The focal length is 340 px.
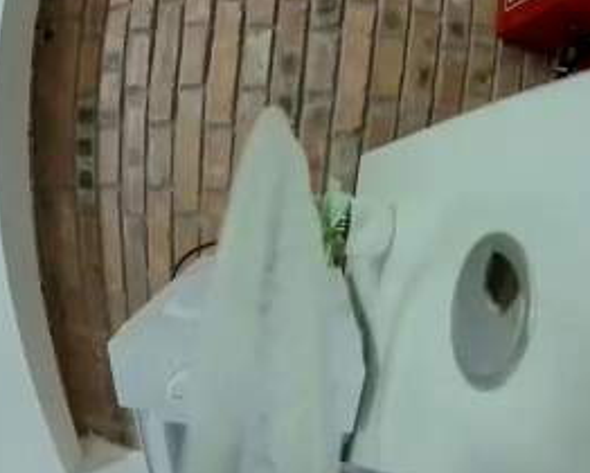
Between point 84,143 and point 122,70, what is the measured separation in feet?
0.56

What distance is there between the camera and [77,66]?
0.64m

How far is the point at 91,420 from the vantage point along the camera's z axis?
830 mm

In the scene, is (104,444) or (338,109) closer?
(338,109)

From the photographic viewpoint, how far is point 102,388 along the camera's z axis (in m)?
0.80

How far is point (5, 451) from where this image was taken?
669 mm

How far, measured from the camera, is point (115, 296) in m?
0.74

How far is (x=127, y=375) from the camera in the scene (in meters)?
0.30

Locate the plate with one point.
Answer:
[266, 465]

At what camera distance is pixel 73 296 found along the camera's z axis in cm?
74.8

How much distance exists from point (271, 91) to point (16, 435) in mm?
1065

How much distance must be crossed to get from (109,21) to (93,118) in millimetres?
206

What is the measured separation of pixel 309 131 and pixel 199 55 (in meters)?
0.26

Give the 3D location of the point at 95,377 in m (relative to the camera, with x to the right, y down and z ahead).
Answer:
(-0.553, 0.368, 0.794)

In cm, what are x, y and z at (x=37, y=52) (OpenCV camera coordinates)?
(-56.8, -43.8, 63.4)

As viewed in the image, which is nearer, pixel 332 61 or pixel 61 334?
pixel 332 61

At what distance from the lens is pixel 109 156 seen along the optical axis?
0.68 m
